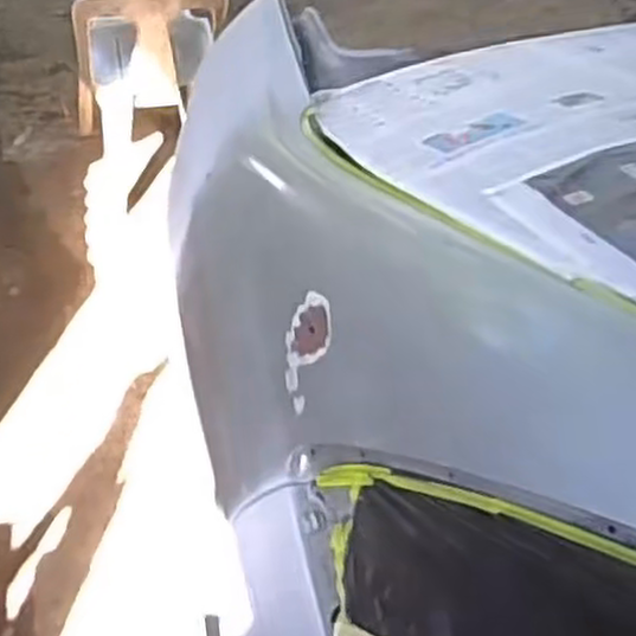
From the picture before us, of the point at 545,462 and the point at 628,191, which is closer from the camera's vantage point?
the point at 545,462

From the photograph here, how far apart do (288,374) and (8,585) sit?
3.806 feet

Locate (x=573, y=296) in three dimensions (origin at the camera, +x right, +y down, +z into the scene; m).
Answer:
(0.210, -0.018, 0.803)

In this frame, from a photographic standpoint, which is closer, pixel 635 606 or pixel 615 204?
pixel 635 606

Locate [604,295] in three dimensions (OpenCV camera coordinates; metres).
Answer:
(0.230, -0.019, 0.788)

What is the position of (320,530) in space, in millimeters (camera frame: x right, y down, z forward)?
(-1, 225, 964)

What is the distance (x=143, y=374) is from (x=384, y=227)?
1354 mm

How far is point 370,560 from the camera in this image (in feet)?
2.842

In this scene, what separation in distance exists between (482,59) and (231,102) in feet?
1.157

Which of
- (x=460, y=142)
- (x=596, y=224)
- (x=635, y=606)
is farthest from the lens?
(x=460, y=142)

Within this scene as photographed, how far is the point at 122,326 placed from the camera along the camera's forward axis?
90.23 inches

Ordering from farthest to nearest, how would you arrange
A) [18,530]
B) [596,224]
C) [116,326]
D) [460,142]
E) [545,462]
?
[116,326] → [18,530] → [460,142] → [596,224] → [545,462]

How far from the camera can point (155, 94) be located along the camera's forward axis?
7.337 feet

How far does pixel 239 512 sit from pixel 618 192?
0.525m

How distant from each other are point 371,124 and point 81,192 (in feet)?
5.291

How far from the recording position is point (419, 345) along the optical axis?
2.899 feet

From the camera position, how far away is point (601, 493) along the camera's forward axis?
718mm

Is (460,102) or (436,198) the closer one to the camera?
(436,198)

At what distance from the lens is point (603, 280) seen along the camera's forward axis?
80.4 centimetres

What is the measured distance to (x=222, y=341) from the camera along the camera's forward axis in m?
1.143

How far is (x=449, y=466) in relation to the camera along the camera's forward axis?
824 mm

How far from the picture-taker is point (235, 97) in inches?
51.89

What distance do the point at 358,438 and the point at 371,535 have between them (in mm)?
99
